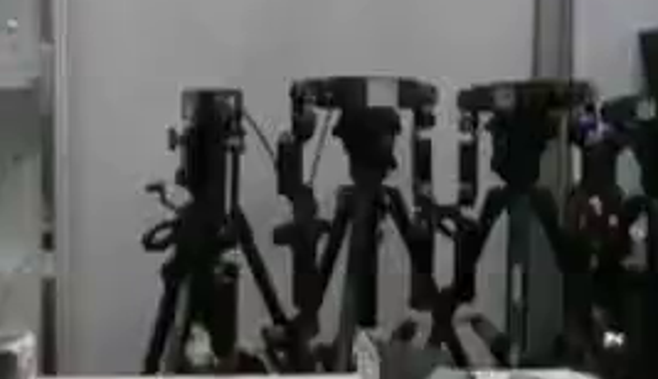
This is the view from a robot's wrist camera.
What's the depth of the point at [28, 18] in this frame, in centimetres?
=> 138.9 cm.
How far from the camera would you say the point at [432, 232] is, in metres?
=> 1.439 m.
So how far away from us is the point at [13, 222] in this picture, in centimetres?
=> 136.0 cm.
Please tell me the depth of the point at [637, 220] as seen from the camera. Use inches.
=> 57.8 in.
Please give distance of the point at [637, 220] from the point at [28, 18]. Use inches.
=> 43.3 in.
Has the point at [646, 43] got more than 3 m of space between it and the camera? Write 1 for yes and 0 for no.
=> 0
